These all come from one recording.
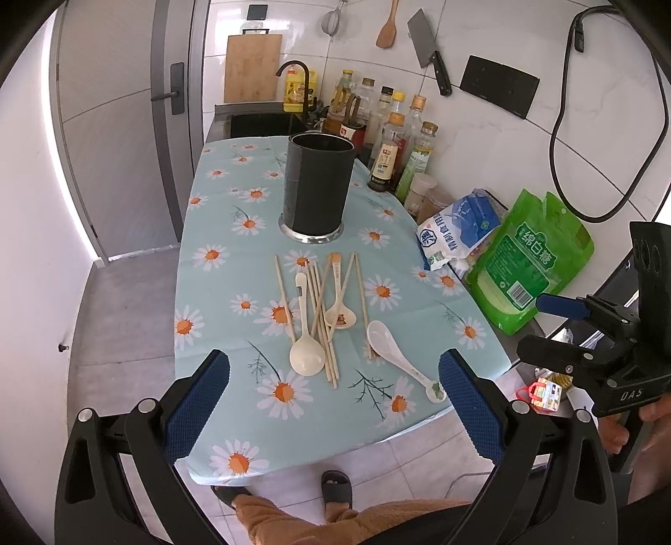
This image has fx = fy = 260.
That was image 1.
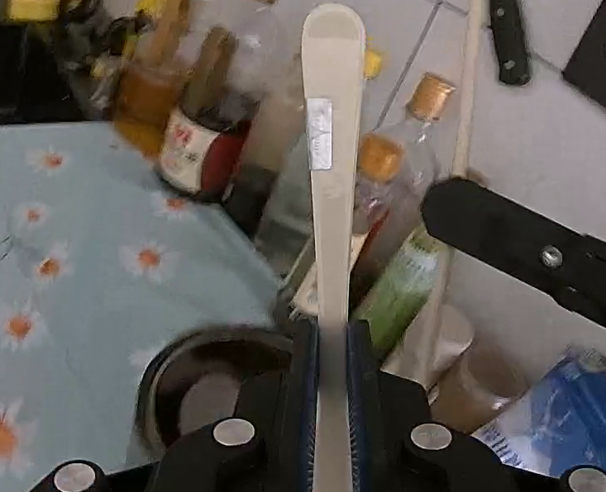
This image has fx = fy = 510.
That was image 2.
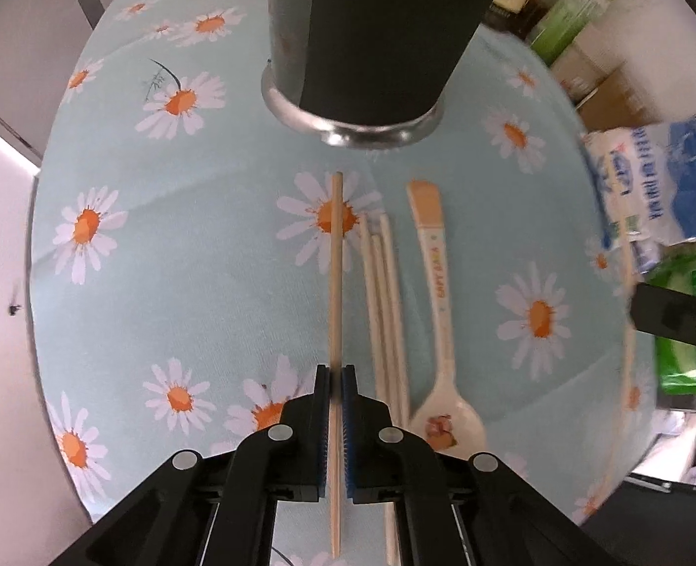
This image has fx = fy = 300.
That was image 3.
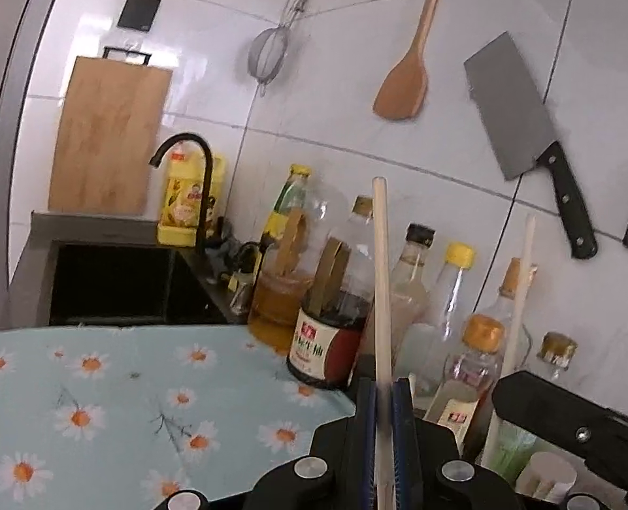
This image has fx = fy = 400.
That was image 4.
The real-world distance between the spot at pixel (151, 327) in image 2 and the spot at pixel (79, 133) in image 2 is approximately 32.1 cm.
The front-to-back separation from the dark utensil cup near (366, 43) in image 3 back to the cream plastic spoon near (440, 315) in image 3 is 4.0 cm.
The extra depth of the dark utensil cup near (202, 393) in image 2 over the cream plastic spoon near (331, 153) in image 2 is 11.3 cm.
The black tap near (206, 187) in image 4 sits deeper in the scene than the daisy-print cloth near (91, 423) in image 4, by 53.5 cm.
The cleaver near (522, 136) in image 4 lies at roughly 39.0 cm from the camera.
